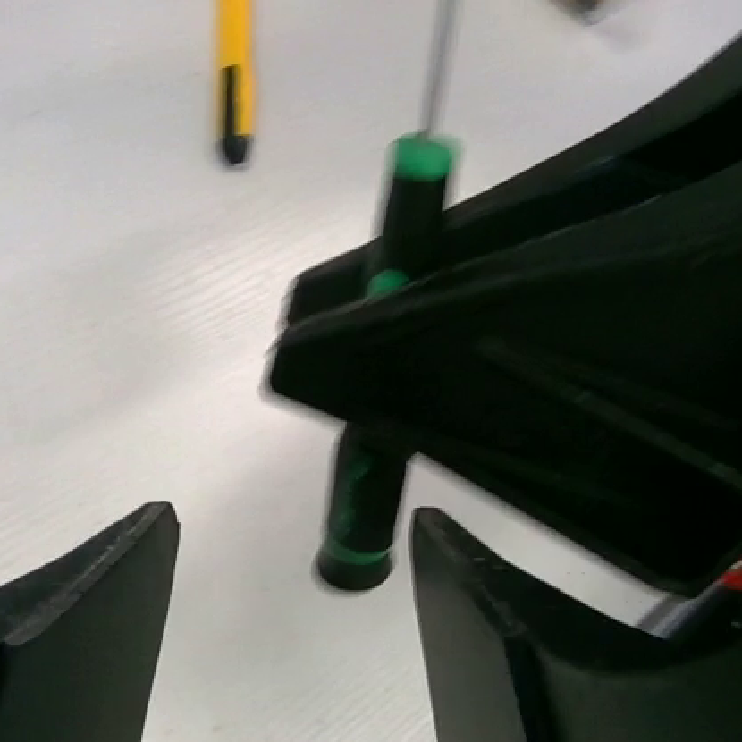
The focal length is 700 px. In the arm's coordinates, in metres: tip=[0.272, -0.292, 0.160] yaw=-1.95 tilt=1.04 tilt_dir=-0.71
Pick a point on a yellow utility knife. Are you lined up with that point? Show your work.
Yellow utility knife: at (242, 111)
Going straight down, the gripper lands at: (127, 506)
Error right in the image ≈ 0.038 m
Error up in the image ≈ 0.162 m
Image right, in the arm's axes = (cos(yaw), sin(yaw)) = (cos(-1.95), sin(-1.95)) = (-0.370, -0.929)
Image up, in the arm's axes = (-sin(yaw), cos(yaw)) = (0.929, -0.370)
Move = error right * image right + error up * image up = 0.038 * (-0.370, -0.929) + 0.162 * (0.929, -0.370) = (0.136, -0.095) m
Target = tip + move = (0.272, -0.292) + (0.136, -0.095) = (0.408, -0.387) m
Distance to move = sqrt(0.136^2 + (-0.095)^2) = 0.166 m
Lined up (within 0.02 m)? 0.166 >= 0.02, so no
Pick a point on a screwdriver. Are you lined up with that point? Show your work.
Screwdriver: at (356, 562)
Going straight down, the gripper lands at: (127, 506)
Error right in the image ≈ 0.014 m
Error up in the image ≈ -0.010 m
Image right, in the arm's axes = (cos(yaw), sin(yaw)) = (cos(-1.95), sin(-1.95)) = (-0.370, -0.929)
Image up, in the arm's axes = (-sin(yaw), cos(yaw)) = (0.929, -0.370)
Move = error right * image right + error up * image up = 0.014 * (-0.370, -0.929) + (-0.010) * (0.929, -0.370) = (-0.014, -0.009) m
Target = tip + move = (0.272, -0.292) + (-0.014, -0.009) = (0.258, -0.301) m
Distance to move = sqrt((-0.014)^2 + (-0.009)^2) = 0.017 m
Lined up (within 0.02 m)? 0.017 < 0.02, so yes
